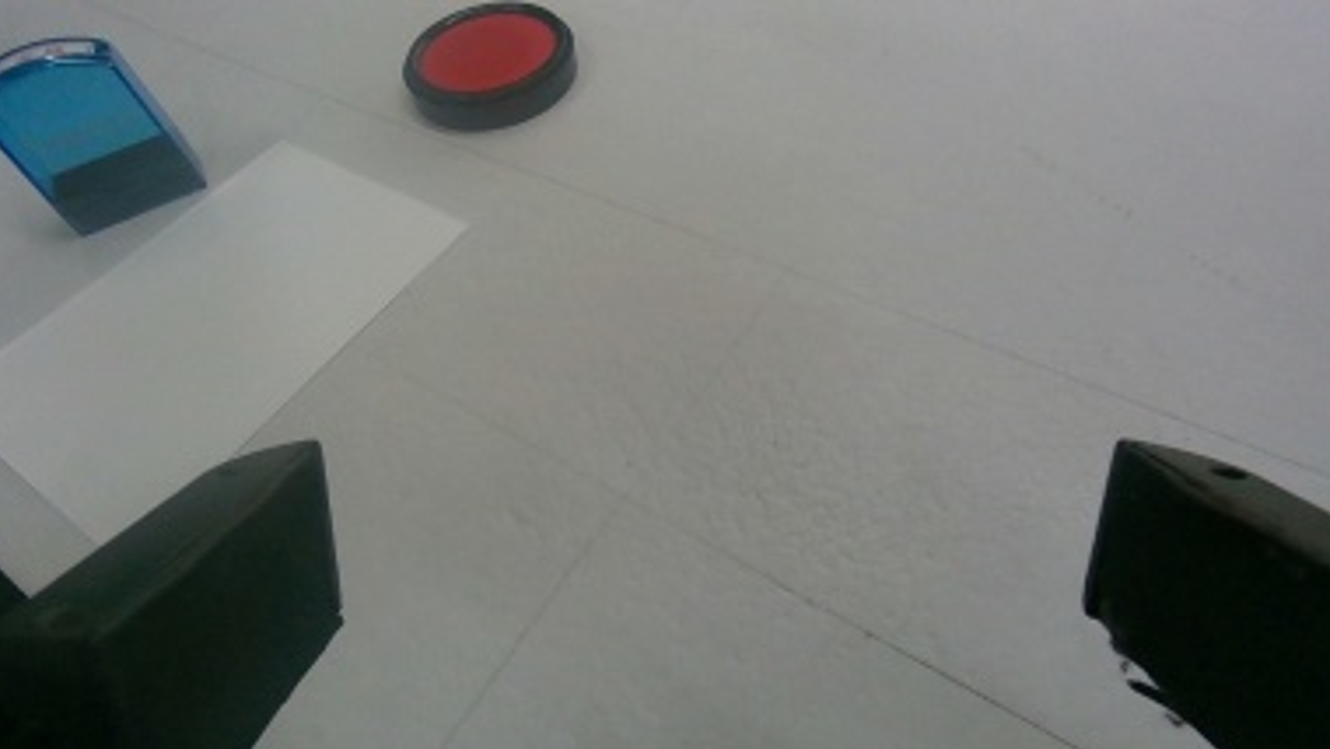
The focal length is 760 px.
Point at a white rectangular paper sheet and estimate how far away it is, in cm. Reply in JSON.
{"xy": [197, 330], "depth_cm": 25.2}
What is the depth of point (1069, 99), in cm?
26.7
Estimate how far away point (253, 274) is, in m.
0.264
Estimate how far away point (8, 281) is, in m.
0.275
